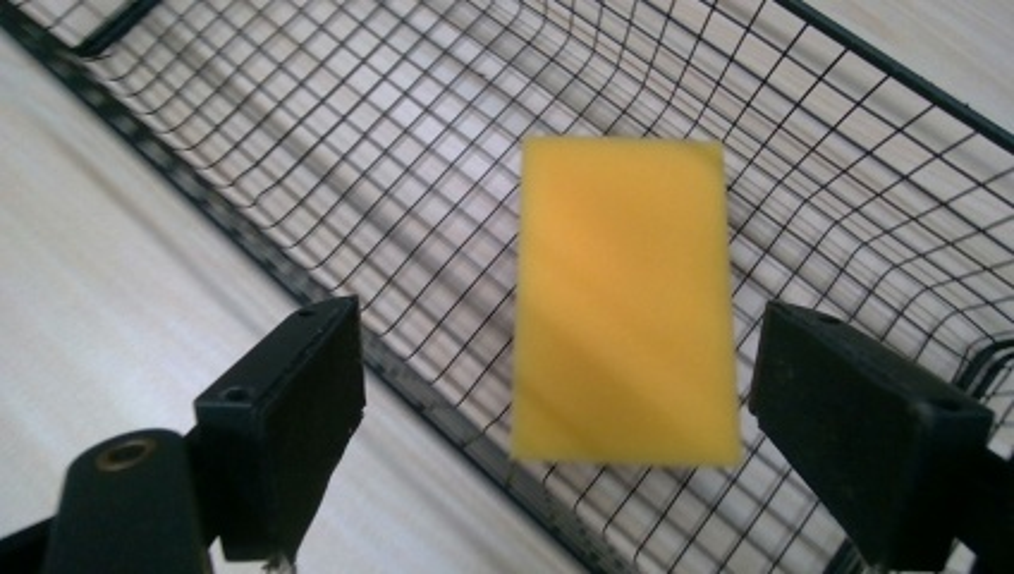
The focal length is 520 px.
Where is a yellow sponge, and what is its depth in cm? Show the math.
Position in the image: (625, 367)
Edge pixels: (625, 139), (625, 462)
Span in the image = 462 - 139 = 323 px
Actual span: about 10.4 cm
Distance = focal length * actual span / span in the image = 520 * 10.4 / 323 = 16.7 cm
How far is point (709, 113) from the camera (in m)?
0.21
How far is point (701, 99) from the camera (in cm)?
21.5
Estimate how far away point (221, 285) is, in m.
0.21
